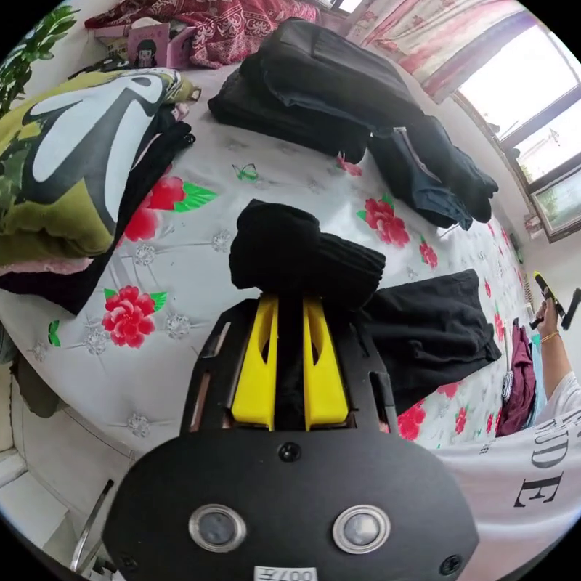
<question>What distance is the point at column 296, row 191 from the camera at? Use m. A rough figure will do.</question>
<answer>0.34 meters</answer>
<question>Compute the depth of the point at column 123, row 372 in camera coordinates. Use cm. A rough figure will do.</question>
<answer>18 centimeters</answer>
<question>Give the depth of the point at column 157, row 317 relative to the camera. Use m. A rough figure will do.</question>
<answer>0.21 meters</answer>
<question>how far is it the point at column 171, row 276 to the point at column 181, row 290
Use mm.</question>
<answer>24 millimeters</answer>
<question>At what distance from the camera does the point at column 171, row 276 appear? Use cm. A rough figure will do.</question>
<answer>23 centimeters</answer>
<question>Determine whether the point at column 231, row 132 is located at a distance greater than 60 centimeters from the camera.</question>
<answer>no</answer>
